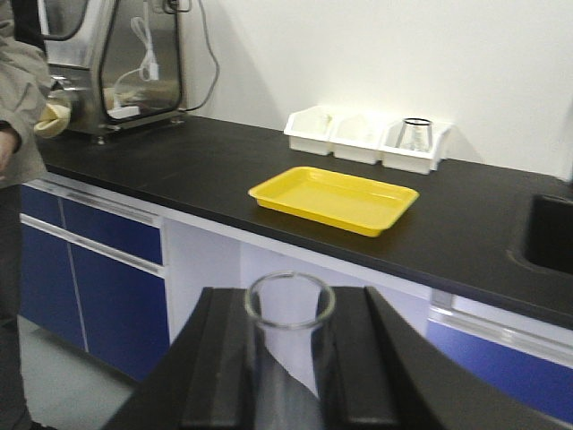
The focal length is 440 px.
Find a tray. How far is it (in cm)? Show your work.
Pixel: (353, 203)
Edges: (262, 183), (400, 215)
Size in the image = √((400 - 262)² + (215 - 183)²) = 142 px
Physical size ≈ 34.1 cm
Distance = focal length · physical size / size in the image = 440 · 34.1 / 142 = 105.7 cm
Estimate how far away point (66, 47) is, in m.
1.379
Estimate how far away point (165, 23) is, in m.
1.610
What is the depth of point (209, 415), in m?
0.074
